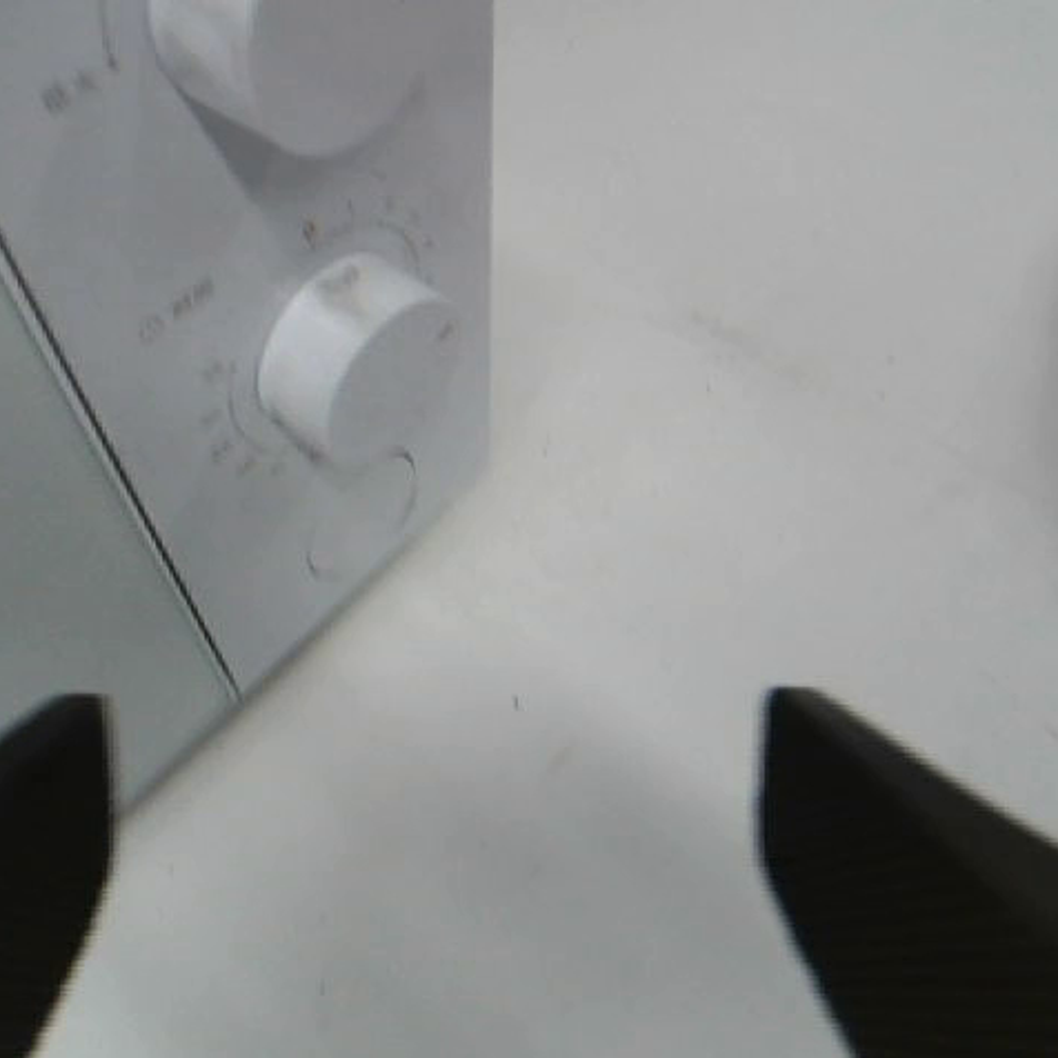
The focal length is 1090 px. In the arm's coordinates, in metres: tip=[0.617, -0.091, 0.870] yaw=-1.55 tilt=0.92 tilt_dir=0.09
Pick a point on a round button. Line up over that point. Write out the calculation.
Round button: pixel (356, 518)
Where the gripper would land: (481, 977)
Offset right in the image ≈ -0.027 m
Offset up in the image ≈ 0.098 m
Image right, in the arm's axes = (cos(yaw), sin(yaw)) = (cos(-1.55), sin(-1.55)) = (0.021, -1.000)
Image up, in the arm's axes = (-sin(yaw), cos(yaw)) = (1.000, 0.021)
Move = offset right × image right + offset up × image up = -0.027 × (0.021, -1.000) + 0.098 × (1.000, 0.021) = (0.097, 0.029) m
New position = tip + move = (0.617, -0.091) + (0.097, 0.029) = (0.714, -0.062) m
Distance to move = √(0.097² + 0.029²) = 0.101 m
Already lined up (within 0.02 m)? 0.101 ≥ 0.02, so no
